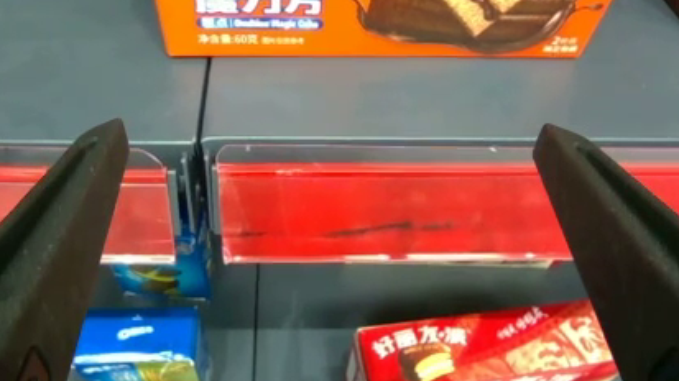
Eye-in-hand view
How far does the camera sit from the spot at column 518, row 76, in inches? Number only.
8.9
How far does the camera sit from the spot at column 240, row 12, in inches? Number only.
8.0
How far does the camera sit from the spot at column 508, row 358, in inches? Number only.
18.5
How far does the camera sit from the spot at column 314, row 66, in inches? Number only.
8.7
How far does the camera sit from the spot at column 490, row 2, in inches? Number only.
8.3
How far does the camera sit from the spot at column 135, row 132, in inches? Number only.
7.7
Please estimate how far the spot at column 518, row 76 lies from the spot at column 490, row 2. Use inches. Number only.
1.4
